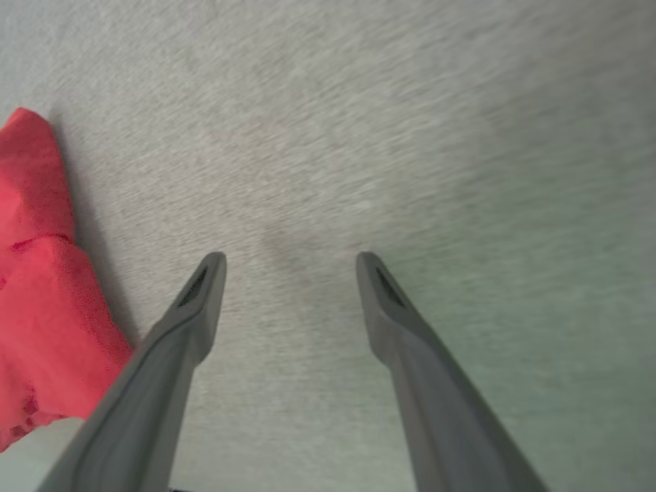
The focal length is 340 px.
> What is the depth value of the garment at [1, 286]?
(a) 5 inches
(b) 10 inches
a
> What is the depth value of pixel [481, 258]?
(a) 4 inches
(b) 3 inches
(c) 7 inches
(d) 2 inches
a
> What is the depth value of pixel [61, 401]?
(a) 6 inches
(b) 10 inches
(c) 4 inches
a
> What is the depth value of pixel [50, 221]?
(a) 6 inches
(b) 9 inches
a
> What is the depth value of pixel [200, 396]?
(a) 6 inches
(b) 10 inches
a
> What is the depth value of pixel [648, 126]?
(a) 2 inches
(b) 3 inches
b
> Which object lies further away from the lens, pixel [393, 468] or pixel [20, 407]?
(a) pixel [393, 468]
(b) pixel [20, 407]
b
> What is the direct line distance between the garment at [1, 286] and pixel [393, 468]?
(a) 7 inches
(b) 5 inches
a
